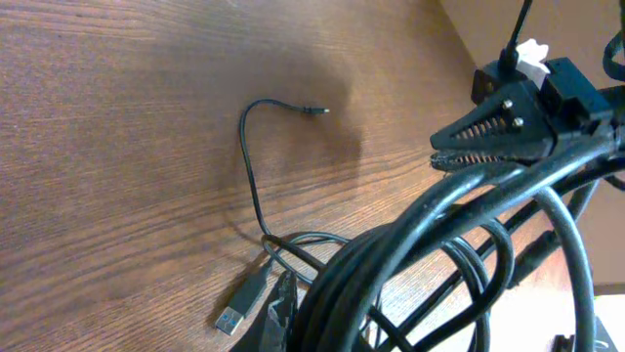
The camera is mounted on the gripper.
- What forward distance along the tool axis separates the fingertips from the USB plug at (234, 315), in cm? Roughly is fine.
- 7 centimetres
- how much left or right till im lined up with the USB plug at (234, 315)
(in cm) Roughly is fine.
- Left 5 centimetres
